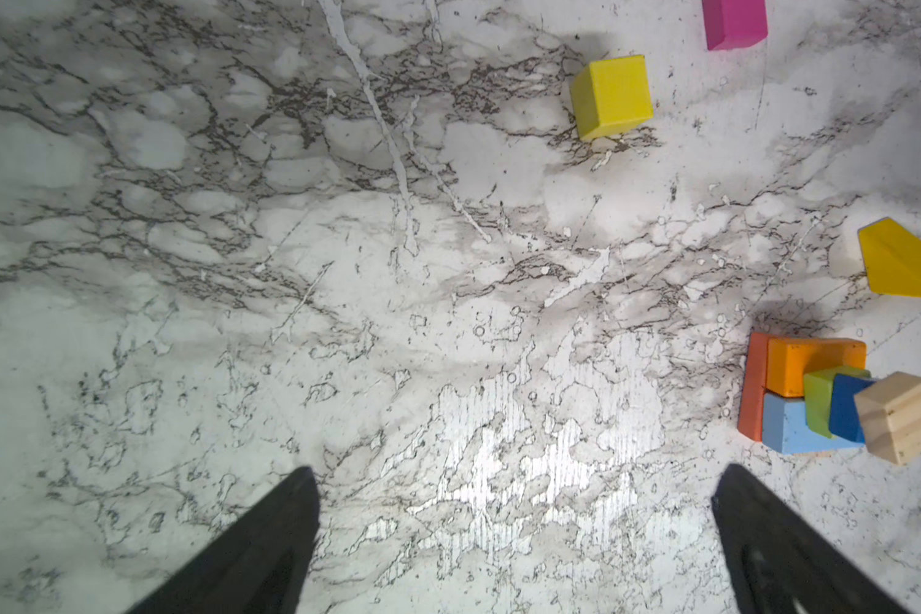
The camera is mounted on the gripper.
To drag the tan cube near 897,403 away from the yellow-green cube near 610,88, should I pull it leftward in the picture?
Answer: No.
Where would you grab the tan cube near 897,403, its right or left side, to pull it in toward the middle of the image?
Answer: Left.
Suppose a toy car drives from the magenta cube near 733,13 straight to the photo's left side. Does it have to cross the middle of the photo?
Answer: Yes.
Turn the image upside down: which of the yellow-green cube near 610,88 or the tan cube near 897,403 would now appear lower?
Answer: The yellow-green cube.
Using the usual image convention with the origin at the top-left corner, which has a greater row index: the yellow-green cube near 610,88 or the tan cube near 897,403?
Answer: The tan cube.
